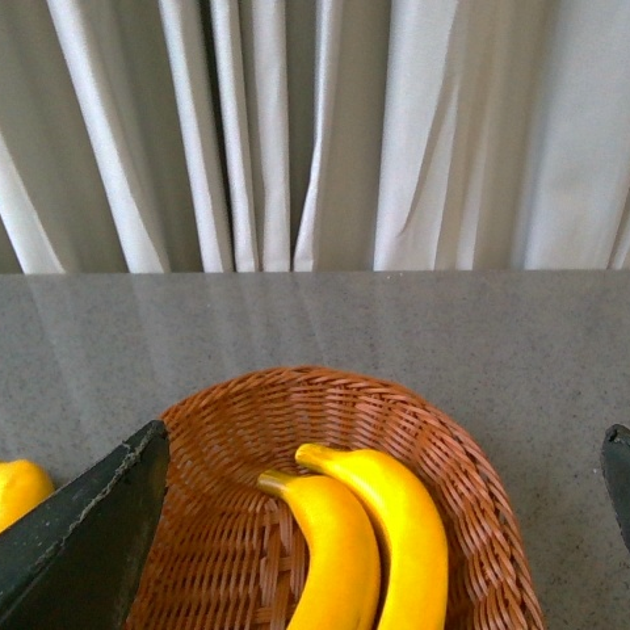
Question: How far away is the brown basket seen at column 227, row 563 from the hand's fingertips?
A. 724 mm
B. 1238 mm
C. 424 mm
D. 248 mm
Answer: D

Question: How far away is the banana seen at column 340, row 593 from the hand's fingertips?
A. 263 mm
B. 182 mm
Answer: B

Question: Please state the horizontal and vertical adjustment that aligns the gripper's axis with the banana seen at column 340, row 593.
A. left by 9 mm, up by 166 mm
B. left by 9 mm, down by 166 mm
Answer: B

